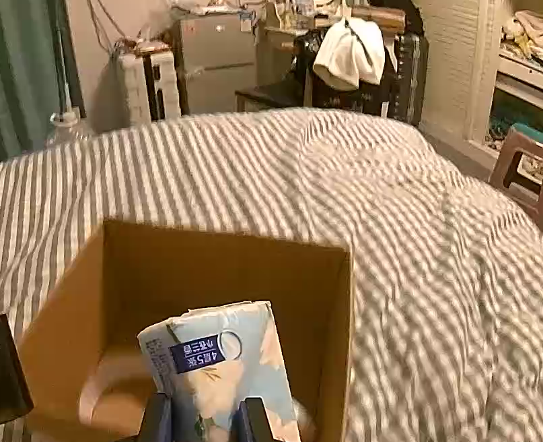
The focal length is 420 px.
Is it the pale blue tissue pack located at (225, 381) or point (297, 93) that's closer to the camera?
=> pale blue tissue pack located at (225, 381)
From where this photo was taken, how far away is point (418, 17), in feet? Digits only.
=> 8.4
Has point (361, 3) got more than 4.4 ft of space between it and the camera?
=> Yes
I'd like the distance from the camera to point (405, 52). I need it in feet. Digits only.
=> 8.3
Checking: how far is point (472, 32) from my camera right now, in feet? Digits only.
=> 7.7
Now find how far point (463, 85) is from the pale blue tissue pack located at (225, 381). I need it in feet. Digits only.
=> 9.7
From the camera, how far is point (463, 85), in feet? Digits only.
=> 8.4
